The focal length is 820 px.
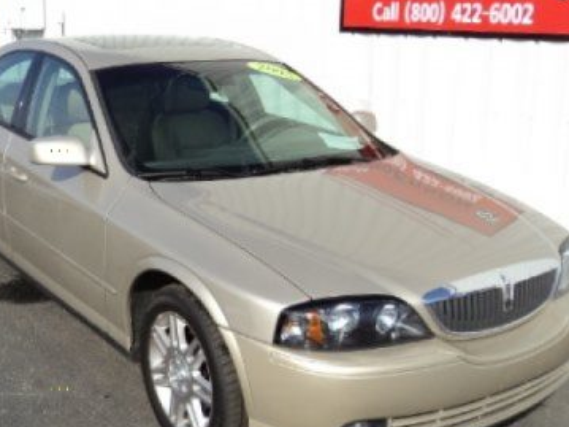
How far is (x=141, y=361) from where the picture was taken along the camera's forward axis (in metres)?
3.49

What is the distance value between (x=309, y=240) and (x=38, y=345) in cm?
193

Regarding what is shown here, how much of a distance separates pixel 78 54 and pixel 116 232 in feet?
4.24

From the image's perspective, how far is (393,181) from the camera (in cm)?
387

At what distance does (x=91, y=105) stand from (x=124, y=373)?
4.31ft

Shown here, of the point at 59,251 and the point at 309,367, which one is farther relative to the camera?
the point at 59,251

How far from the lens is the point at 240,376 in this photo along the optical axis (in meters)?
2.91

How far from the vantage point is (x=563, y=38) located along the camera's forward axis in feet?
21.0

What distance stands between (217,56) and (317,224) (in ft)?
5.50

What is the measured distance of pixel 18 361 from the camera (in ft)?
13.4

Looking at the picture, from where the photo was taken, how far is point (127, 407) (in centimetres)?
367

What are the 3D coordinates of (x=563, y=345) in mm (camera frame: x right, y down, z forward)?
(1084, 512, 3268)

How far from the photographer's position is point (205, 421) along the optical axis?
315 centimetres

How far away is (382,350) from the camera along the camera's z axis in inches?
110

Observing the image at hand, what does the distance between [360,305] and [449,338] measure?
1.14ft

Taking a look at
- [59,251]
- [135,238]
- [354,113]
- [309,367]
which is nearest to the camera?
[309,367]

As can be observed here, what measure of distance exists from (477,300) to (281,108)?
5.86 feet

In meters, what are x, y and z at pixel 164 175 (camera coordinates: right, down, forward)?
(-0.53, -0.17, 3.61)

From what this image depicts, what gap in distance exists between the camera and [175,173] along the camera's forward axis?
3.65 meters

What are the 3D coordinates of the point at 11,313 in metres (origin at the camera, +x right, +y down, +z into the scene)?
(-1.58, 0.58, 4.68)

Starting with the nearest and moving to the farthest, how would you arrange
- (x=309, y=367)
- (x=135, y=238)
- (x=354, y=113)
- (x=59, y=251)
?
(x=309, y=367), (x=135, y=238), (x=59, y=251), (x=354, y=113)

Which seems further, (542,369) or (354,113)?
(354,113)
